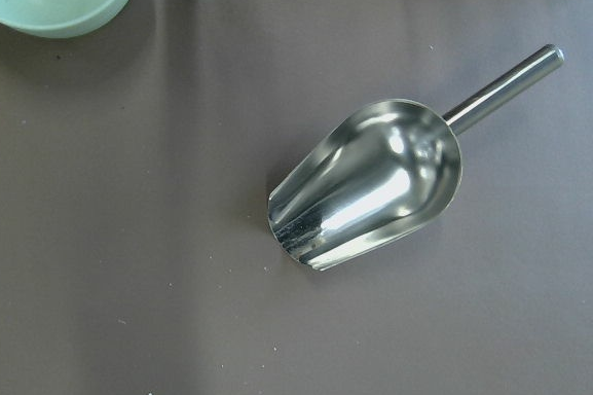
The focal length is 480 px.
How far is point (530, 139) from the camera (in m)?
0.385
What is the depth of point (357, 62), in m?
0.384
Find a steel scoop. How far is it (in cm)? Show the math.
Location: (367, 181)
Opposite edges: (287, 253), (501, 75)
Apparent size = sqrt((501 - 287)^2 + (253 - 75)^2) = 278 px
True size: about 20.5 cm
Depth = focal length * true size / apparent size = 480 * 20.5 / 278 = 35.4 cm
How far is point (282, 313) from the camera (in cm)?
37.2
